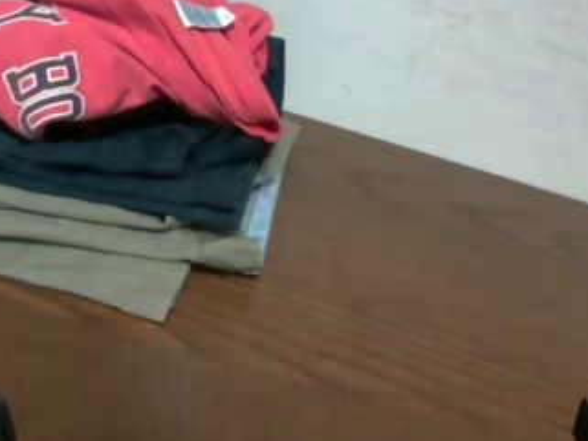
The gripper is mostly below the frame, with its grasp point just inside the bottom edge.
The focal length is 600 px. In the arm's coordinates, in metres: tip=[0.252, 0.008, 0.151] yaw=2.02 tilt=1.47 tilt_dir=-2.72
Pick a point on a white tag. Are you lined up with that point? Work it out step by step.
White tag: at (202, 17)
Spot straight below the gripper: below the picture
Offset right in the picture ≈ -0.052 m
Offset up in the picture ≈ 0.325 m
Picture right, in the arm's axes = (cos(yaw), sin(yaw)) = (cos(2.02), sin(2.02)) = (-0.434, 0.901)
Picture up, in the arm's axes = (-sin(yaw), cos(yaw)) = (-0.901, -0.434)
Move = offset right * picture right + offset up * picture up = -0.052 * (-0.434, 0.901) + 0.325 * (-0.901, -0.434) = (-0.270, -0.188) m
Target = tip + move = (0.252, 0.008) + (-0.270, -0.188) = (-0.018, -0.180) m
Length of the move = sqrt((-0.270)^2 + (-0.188)^2) = 0.329 m
Lined up (within 0.02 m)? 0.329 >= 0.02, so no
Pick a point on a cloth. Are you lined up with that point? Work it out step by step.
Cloth: at (39, 4)
Spot straight below the gripper: below the picture
Offset right in the picture ≈ -0.143 m
Offset up in the picture ≈ 0.295 m
Picture right, in the arm's axes = (cos(yaw), sin(yaw)) = (cos(2.02), sin(2.02)) = (-0.434, 0.901)
Picture up, in the arm's axes = (-sin(yaw), cos(yaw)) = (-0.901, -0.434)
Move = offset right * picture right + offset up * picture up = -0.143 * (-0.434, 0.901) + 0.295 * (-0.901, -0.434) = (-0.204, -0.257) m
Target = tip + move = (0.252, 0.008) + (-0.204, -0.257) = (0.048, -0.249) m
Length of the move = sqrt((-0.204)^2 + (-0.257)^2) = 0.328 m
Lined up (within 0.02 m)? 0.328 >= 0.02, so no
